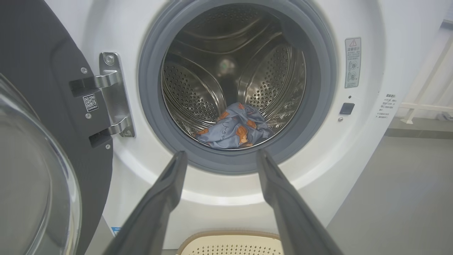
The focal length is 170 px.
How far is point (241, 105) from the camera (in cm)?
44.8
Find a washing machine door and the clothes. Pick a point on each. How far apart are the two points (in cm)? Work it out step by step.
Washing machine door: at (42, 53), depth ~ 16.6 cm
Clothes: at (235, 125), depth ~ 43.6 cm
Gap in the image plane ~ 22.3 cm
Depth gap = 43.6 - 16.6 = 27.0 cm
Total distance = sqrt(gap in the image plane**2 + depth gap**2) = sqrt(22.3**2 + 27.0**2) = 35.0 cm
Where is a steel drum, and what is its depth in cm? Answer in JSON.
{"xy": [198, 92], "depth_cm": 66.6}
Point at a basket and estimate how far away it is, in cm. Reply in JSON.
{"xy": [229, 244], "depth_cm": 41.6}
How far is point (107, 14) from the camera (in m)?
0.218
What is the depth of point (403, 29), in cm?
24.0
